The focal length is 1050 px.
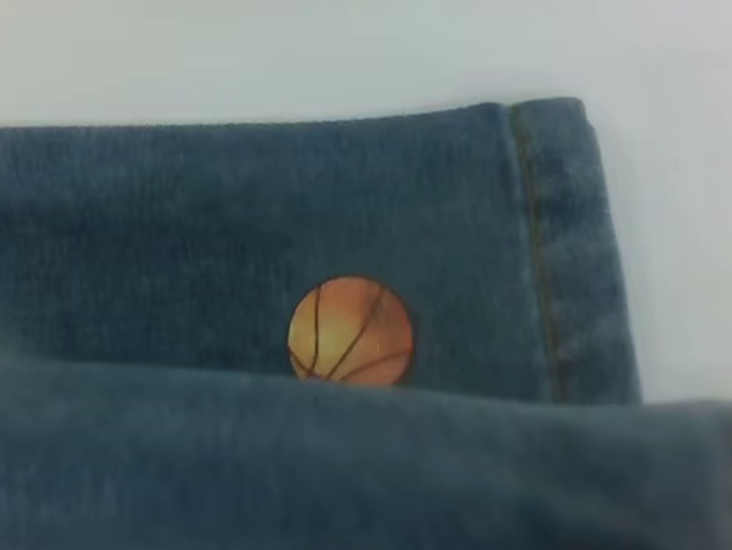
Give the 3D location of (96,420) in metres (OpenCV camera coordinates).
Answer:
(-0.061, 0.033, 0.236)

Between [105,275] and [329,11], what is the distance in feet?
0.278

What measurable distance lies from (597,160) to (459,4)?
5.0 centimetres

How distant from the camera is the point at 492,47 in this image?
25.5cm

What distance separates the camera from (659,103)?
0.250 metres

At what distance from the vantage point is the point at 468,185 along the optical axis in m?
0.256

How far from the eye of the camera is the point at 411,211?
0.256 meters

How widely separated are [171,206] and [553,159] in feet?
0.303

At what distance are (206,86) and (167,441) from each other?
0.090 m

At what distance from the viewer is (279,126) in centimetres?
26.0

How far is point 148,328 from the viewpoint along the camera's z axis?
0.252m

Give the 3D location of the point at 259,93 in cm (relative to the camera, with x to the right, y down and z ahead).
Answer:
(-2.6, -4.5, 26.2)

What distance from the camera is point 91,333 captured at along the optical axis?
253 mm

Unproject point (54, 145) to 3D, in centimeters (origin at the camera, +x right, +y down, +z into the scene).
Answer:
(-7.9, -3.3, 26.7)

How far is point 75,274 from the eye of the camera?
0.257 metres

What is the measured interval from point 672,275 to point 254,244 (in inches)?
3.79

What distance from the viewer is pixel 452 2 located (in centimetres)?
26.0

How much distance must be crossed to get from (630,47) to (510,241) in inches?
2.01
